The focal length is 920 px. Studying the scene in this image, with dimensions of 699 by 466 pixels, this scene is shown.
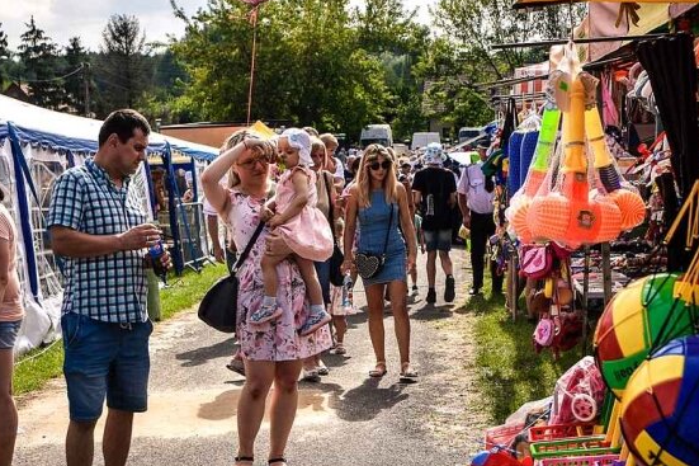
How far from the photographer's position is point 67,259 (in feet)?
14.5

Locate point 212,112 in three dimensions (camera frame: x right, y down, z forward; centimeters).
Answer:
(-581, -511, 3912)

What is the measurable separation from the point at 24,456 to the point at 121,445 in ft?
5.53

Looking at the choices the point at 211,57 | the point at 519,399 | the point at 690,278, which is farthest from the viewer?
the point at 211,57

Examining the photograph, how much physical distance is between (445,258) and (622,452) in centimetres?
896

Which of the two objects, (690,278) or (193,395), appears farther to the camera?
(193,395)

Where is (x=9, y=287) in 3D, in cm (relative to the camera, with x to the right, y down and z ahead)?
(-197, 32, 528)

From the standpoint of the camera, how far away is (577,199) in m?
5.41

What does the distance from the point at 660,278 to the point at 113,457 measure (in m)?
3.05

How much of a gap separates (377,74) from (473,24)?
18.1 ft

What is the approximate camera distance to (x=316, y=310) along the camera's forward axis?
210 inches

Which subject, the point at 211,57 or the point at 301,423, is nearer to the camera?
the point at 301,423

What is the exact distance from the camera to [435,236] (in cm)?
1223

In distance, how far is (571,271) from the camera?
795 cm

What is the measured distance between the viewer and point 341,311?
917 cm

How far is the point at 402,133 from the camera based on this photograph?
63026 millimetres

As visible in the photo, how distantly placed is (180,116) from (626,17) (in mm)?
60619

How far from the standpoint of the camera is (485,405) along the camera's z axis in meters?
6.90

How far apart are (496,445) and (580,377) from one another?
90 centimetres

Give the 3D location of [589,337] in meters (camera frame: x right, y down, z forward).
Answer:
(1.93, 0.84, 7.51)

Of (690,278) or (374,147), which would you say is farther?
(374,147)

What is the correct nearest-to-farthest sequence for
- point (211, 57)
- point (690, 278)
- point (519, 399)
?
point (690, 278)
point (519, 399)
point (211, 57)

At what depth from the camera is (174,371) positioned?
8672mm
